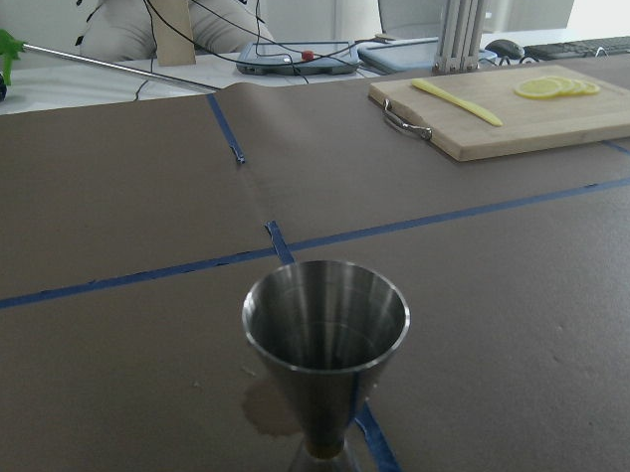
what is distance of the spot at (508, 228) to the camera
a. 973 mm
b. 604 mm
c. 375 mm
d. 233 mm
c
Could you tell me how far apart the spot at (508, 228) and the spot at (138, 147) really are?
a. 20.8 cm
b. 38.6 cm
b
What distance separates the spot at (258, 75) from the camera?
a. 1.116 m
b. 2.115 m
a
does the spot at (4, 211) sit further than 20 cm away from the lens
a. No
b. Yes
b
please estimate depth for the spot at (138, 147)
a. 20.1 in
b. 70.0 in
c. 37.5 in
a
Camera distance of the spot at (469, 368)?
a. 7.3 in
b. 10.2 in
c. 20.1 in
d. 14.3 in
b
